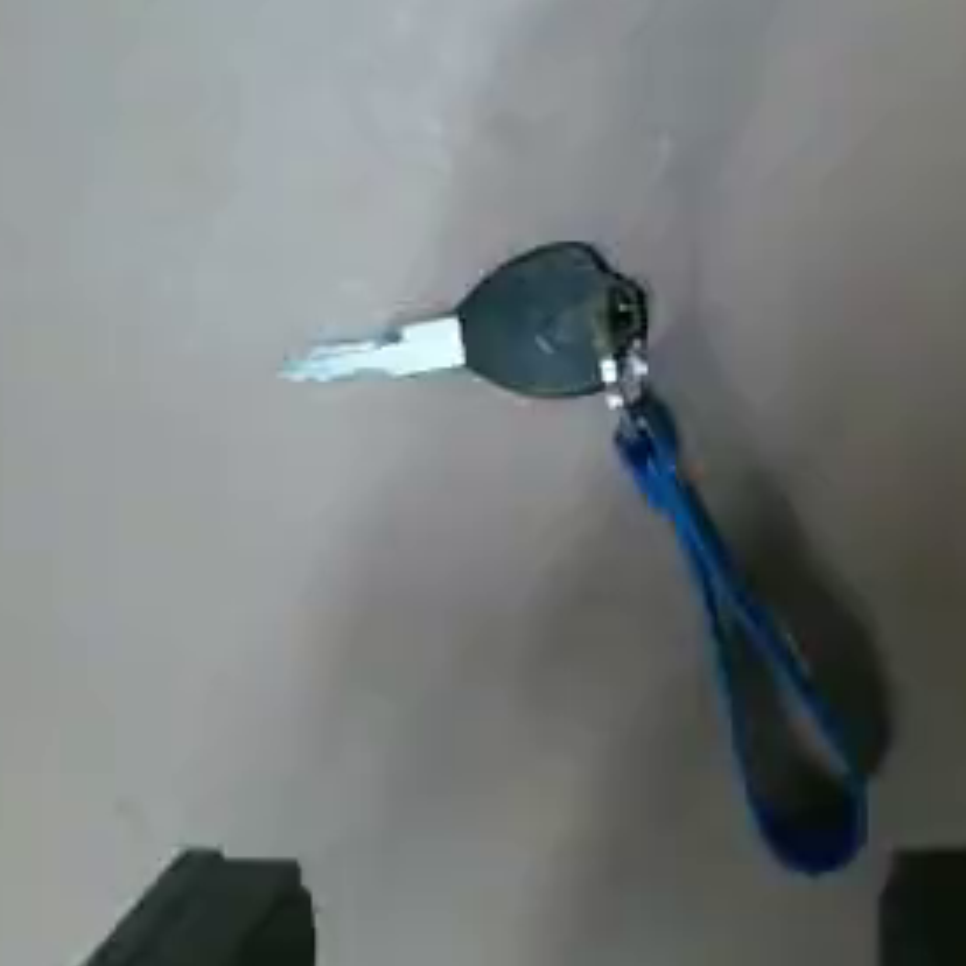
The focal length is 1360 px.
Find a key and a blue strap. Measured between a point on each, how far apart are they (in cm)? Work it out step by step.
Key: at (547, 316), depth: about 24.6 cm
Blue strap: at (810, 838), depth: about 26.9 cm
Offset in the image plane: about 11.3 cm
Depth offset = 26.9 - 24.6 = 2.3 cm
Straight-line distance = sqrt(offset in the image plane^2 + depth offset^2) = sqrt(11.3^2 + 2.3^2) = 11.5 cm
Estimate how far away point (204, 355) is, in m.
0.248
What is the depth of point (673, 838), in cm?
26.9
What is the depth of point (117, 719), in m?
0.259
